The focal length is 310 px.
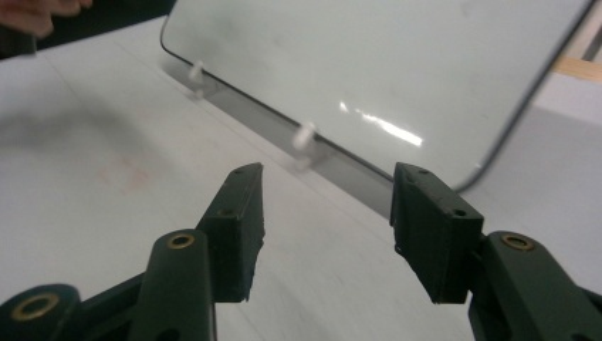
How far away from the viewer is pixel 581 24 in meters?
0.162

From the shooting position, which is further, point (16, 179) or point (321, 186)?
point (16, 179)

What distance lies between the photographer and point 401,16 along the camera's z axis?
21.7 cm

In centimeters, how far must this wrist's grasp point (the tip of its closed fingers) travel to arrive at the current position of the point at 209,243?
5.1

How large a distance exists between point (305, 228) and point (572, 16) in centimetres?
19.2

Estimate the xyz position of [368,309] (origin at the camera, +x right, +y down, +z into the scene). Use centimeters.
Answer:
(3.7, 7.6, 16.9)

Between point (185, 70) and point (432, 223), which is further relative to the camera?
point (185, 70)

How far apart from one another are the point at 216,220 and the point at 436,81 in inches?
6.88

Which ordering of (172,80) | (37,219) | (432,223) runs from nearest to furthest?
(432,223)
(37,219)
(172,80)

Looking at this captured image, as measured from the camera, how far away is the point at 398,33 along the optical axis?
0.706 ft

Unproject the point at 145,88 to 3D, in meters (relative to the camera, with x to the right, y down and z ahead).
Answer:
(-0.185, -0.097, 0.367)

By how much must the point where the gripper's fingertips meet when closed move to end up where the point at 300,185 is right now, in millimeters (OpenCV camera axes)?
(-9, 5, 126)

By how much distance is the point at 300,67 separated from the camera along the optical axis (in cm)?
25.5

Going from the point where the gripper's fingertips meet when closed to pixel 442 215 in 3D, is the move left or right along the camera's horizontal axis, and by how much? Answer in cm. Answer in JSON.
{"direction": "right", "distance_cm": 2.5}

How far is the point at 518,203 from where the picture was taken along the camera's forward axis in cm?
21.2

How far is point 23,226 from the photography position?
0.228 meters

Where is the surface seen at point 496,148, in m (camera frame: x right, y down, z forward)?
(0.109, -0.012, 0.170)

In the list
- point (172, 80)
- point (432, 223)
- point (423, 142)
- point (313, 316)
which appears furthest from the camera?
point (172, 80)

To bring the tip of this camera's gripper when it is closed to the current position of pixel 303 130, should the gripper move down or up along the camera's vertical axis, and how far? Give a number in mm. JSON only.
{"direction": "up", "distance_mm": 36}

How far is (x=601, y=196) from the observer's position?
0.695ft

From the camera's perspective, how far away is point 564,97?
0.973 feet

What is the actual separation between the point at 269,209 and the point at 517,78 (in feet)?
0.567

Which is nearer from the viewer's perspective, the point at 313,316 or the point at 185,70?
the point at 313,316

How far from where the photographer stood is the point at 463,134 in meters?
0.180

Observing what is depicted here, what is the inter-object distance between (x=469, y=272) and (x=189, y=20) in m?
0.389

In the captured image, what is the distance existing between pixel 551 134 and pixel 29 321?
337 mm

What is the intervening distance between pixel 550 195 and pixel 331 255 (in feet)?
0.530
